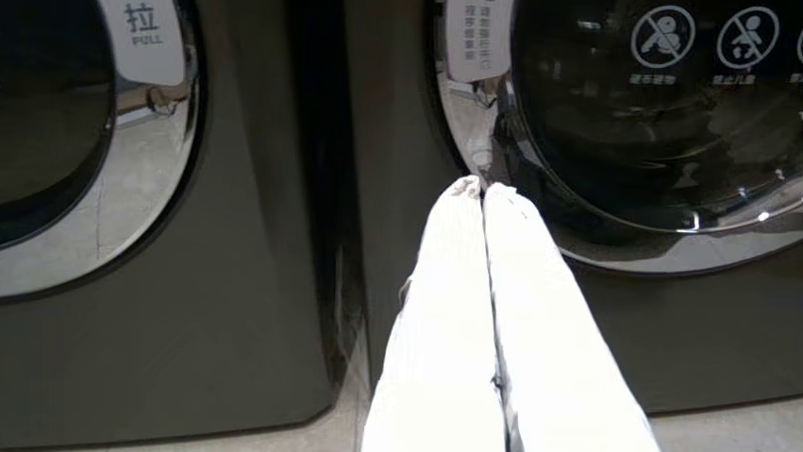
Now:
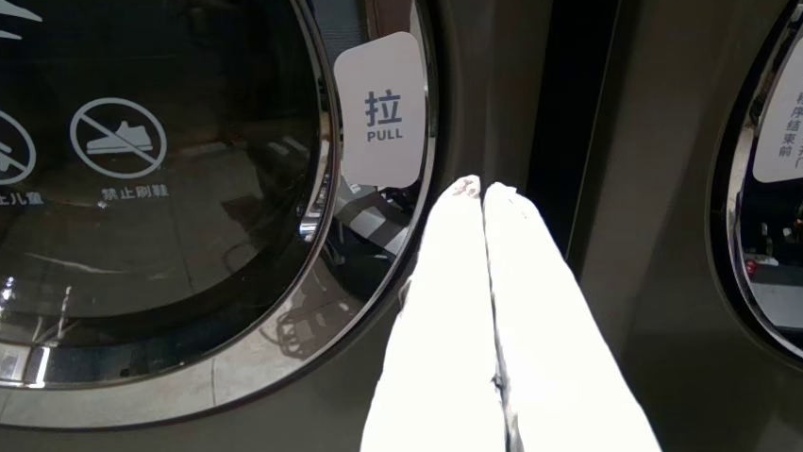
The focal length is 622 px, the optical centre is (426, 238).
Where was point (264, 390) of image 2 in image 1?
[94, 272]
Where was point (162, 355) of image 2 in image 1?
[10, 235]
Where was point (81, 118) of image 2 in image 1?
out of view
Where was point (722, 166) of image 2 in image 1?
[427, 70]
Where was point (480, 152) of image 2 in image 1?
[234, 58]
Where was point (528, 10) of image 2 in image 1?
out of view
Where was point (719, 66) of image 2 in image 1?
out of view
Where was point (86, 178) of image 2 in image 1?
out of view
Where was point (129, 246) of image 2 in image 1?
out of view
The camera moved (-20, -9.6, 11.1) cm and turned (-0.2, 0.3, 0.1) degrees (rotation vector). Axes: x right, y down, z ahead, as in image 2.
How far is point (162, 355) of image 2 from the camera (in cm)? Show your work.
In image 1: (10, 235)
Lens distortion: small
Without the rotation = (10, 235) rotated by (0.2, -0.3, -0.1) degrees = (5, 234)
Shift in x = 5 − 162 = -157 px
Pixels from centre = 5 − 426 = -421 px
Depth = (focal length × move right − pixels from centre × move ahead) / shift = (622 × (-20) − (-421) × 11.1) / (-157) = (-12440 − (-4673.1)) / (-157) = -7766.9 / (-157) = 49.5 cm
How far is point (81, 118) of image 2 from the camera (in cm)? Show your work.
In image 1: out of view, so can't triangulate
Estimated depth ≈ 36.3 cm
